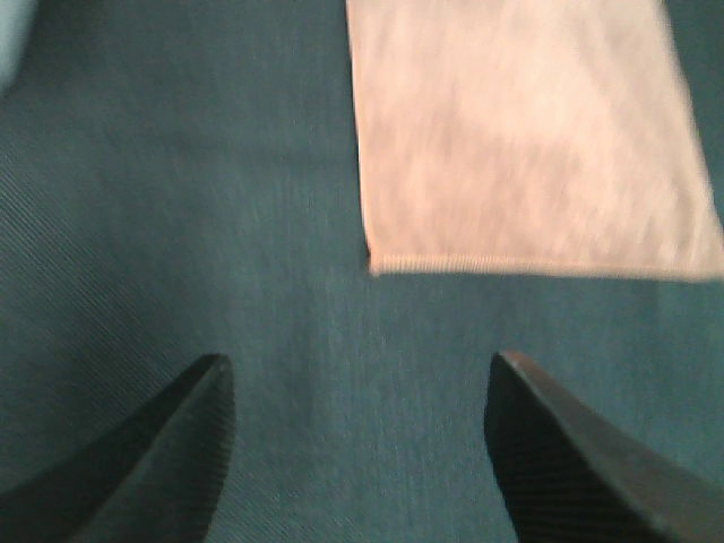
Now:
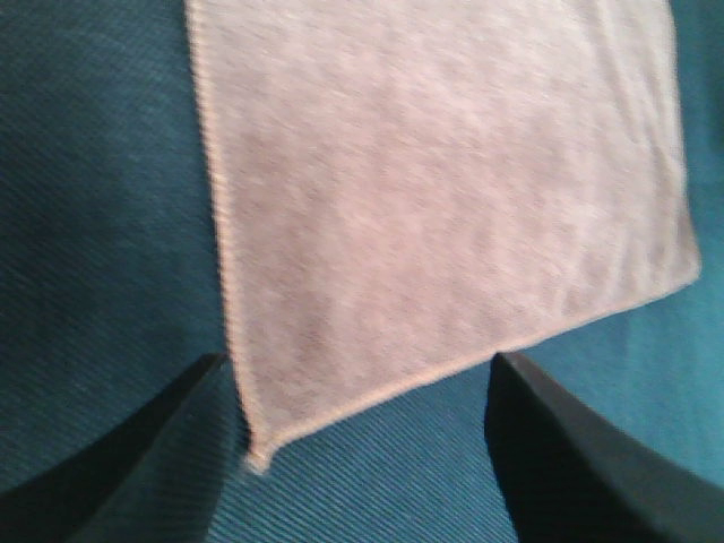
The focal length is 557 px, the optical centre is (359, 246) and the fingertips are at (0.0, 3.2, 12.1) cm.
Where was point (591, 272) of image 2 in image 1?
[614, 240]
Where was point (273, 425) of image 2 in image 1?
[381, 250]
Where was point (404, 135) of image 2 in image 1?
[463, 137]
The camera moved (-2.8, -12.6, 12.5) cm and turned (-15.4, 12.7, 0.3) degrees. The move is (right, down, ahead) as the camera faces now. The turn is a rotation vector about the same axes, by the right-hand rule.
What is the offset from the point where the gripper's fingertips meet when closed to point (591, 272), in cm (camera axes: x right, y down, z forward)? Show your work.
Same point in image 1: (614, 240)
Lens distortion: small
Without the rotation = (614, 240) rotated by (15.4, -12.7, -0.3) degrees = (482, 91)
Shift in y = 91 − 272 = -181 px
Pixels from centre = 91 − 246 = -155 px
Depth = (focal length × move down − pixels from centre × move ahead) / shift = (557 × (-12.6) − (-155) × 12.5) / (-181) = (-7018.2 − (-1937.5)) / (-181) = -5080.7 / (-181) = 28.1 cm
Right of the camera = (x − centre x) × depth / focal length = (591 − 359) × 28.1 / 557 = 11.7 cm
Down from the camera = (y − centre y) × depth / focal length = (272 − 246) × 28.1 / 557 = 1.3 cm
Offset = (right, down, depth) − fingertips = (11.7, 1.3, 28.1) − (0.0, 3.2, 12.1) = (11.7, -1.9, 16.0) cm
Between the fingers? no
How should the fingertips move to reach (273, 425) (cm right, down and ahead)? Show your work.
Same point in image 1: (381, 250)
Lens distortion: small
Without the rotation = (381, 250) rotated by (15.4, -12.7, -0.3) degrees = (254, 95)
Shift in y = 95 − 425 = -330 px
Pixels from centre = 95 − 246 = -151 px
Depth = (focal length × move down − pixels from centre × move ahead) / shift = (557 × (-12.6) − (-151) × 12.5) / (-330) = (-7018.2 − (-1887.5)) / (-330) = -5130.7 / (-330) = 15.5 cm
Right of the camera = (x − centre x) × depth / focal length = (273 − 359) × 15.5 / 557 = -2.4 cm
Down from the camera = (y − centre y) × depth / focal length = (425 − 246) × 15.5 / 557 = 5.0 cm
Offset = (right, down, depth) − fingertips = (-2.4, 5.0, 15.5) − (0.0, 3.2, 12.1) = (-2.4, 1.8, 3.4) cm
Between the fingers? no
